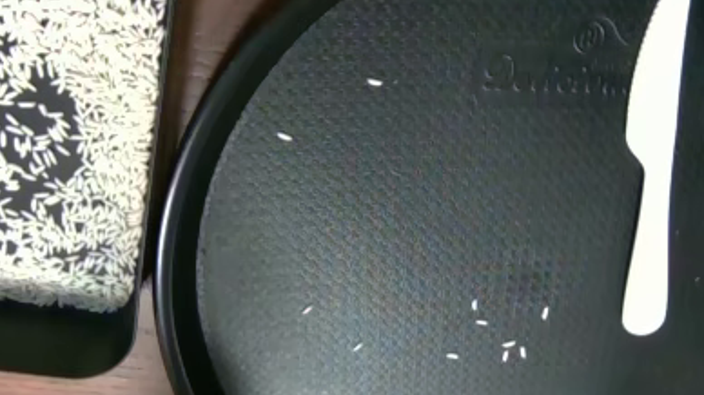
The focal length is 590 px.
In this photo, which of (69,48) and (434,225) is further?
(434,225)

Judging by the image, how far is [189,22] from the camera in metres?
0.24

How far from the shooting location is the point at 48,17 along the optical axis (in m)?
0.23

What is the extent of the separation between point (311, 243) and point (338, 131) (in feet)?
0.18

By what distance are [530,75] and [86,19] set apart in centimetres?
18.5

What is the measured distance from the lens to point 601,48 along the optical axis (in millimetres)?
261

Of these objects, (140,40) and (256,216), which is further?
(256,216)

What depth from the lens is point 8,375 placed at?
0.932ft

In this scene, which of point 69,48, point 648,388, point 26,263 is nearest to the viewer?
point 69,48

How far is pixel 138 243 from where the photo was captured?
0.27 meters

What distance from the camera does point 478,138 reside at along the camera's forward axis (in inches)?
10.57

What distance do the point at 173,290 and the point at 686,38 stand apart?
9.99 inches

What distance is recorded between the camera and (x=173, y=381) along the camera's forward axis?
26.8 centimetres

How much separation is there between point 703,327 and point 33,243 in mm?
342

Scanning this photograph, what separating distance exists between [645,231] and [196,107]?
223 millimetres

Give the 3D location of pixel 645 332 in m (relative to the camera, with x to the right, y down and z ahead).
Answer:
(0.160, 0.074, 0.314)

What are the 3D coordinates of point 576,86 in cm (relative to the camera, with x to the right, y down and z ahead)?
(10.1, -5.0, 26.6)

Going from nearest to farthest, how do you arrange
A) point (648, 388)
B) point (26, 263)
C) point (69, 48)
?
point (69, 48) → point (26, 263) → point (648, 388)

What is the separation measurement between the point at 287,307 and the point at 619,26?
197mm

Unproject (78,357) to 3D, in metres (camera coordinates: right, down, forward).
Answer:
(-0.117, 0.069, 0.250)

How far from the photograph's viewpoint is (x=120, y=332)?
264 millimetres

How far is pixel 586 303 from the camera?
0.30 meters

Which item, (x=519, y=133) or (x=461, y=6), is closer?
(x=461, y=6)
